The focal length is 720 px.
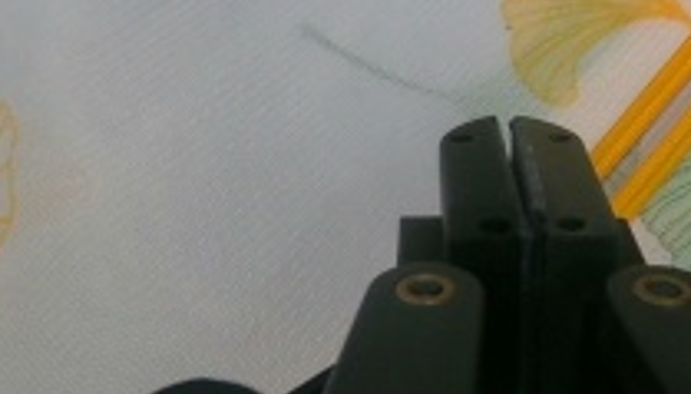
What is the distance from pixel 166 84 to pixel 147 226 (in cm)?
2.5

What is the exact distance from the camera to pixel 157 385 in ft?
0.377

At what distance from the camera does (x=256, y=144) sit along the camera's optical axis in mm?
124

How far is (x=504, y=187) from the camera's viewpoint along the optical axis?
8.2cm

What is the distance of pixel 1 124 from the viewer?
132 mm

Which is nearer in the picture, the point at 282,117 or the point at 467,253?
the point at 467,253

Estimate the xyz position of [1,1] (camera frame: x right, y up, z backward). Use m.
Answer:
(-0.060, 0.035, -0.139)

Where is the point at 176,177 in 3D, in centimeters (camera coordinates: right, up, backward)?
(-2.7, 0.3, -12.4)

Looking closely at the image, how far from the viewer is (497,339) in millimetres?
79

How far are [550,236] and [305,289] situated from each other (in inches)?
2.00

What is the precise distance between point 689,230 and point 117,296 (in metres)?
0.091

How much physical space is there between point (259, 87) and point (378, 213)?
31 millimetres

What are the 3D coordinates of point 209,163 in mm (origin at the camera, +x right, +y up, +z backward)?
(-22, 5, -124)

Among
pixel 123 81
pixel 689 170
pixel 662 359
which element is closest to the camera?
pixel 662 359

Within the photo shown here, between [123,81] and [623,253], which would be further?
[123,81]

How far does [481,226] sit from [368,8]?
0.062m

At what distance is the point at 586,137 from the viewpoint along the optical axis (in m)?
0.115

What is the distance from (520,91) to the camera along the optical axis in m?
0.119

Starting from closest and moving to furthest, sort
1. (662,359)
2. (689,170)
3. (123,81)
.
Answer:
1. (662,359)
2. (689,170)
3. (123,81)

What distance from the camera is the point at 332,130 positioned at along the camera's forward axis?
4.82 inches

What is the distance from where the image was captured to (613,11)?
0.120m

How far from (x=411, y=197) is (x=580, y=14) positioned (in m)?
0.044

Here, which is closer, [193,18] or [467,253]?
[467,253]
